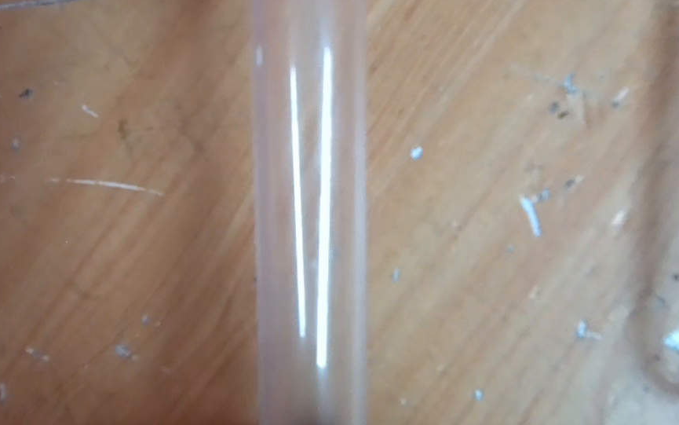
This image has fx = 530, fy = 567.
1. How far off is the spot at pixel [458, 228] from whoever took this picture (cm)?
It's 9.7 cm away.
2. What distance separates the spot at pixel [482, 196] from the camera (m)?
I'd estimate 0.097 m.
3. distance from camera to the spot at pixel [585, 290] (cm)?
Somewhere near 9.6 cm.
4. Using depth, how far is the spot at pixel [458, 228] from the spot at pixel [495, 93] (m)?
Estimated: 0.024 m.
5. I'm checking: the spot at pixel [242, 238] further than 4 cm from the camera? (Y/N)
Y
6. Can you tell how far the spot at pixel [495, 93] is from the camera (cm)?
That's 9.6 cm.
